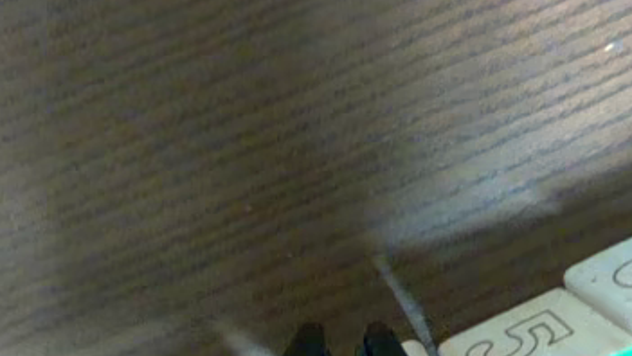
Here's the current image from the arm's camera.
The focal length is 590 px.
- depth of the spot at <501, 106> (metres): 0.118
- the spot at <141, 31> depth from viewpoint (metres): 0.114
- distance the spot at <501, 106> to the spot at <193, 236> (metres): 0.068
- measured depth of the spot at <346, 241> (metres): 0.120
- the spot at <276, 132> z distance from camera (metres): 0.117
